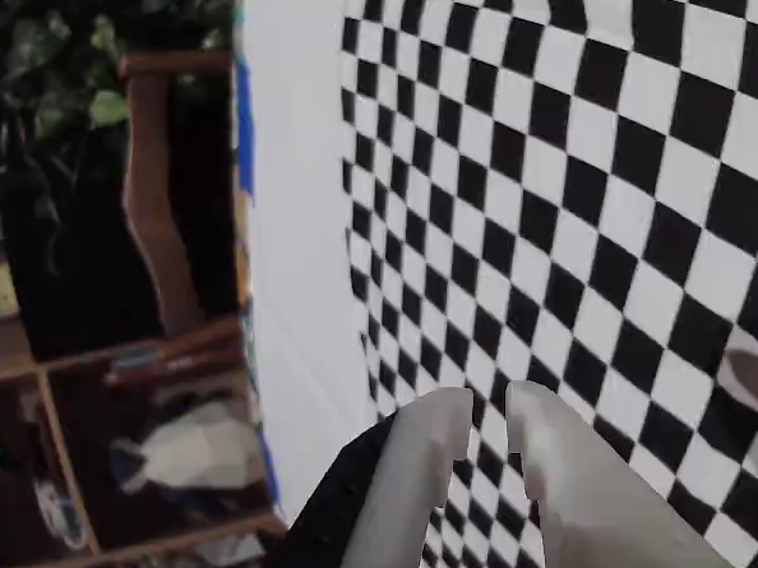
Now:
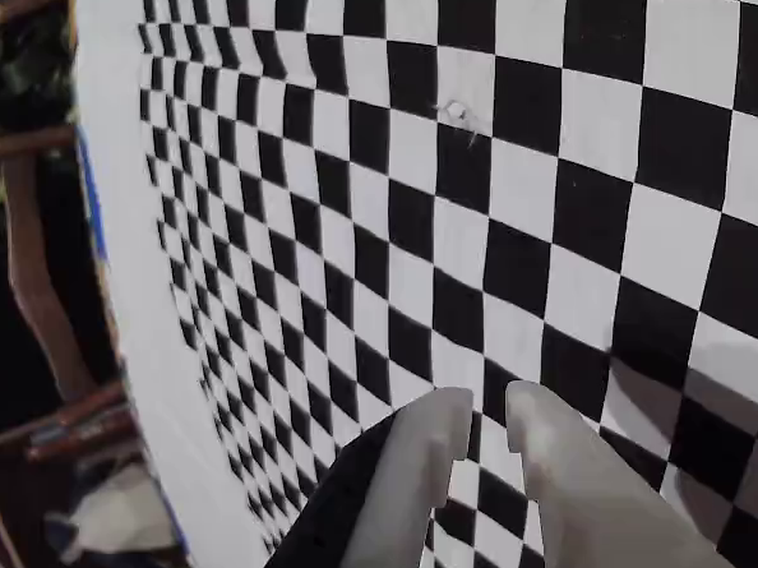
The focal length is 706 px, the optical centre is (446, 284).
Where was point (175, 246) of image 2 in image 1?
[365, 191]
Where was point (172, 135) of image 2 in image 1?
[388, 72]
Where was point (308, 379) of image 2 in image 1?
[535, 355]
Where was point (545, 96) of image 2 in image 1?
out of view
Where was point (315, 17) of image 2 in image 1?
out of view
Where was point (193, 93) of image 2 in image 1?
[432, 30]
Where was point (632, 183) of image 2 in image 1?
out of view
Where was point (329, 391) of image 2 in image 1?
[563, 371]
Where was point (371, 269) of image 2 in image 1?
[665, 255]
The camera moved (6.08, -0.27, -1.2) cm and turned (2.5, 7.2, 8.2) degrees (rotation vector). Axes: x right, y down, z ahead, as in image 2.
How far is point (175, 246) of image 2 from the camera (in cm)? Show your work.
Match in image 1: (365, 191)
Lens distortion: too large to triangulate
Estimated depth ≈ 37.0 cm
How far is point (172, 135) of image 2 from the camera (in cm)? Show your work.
Match in image 1: (388, 72)
Lens distortion: too large to triangulate
Estimated depth ≈ 32.8 cm
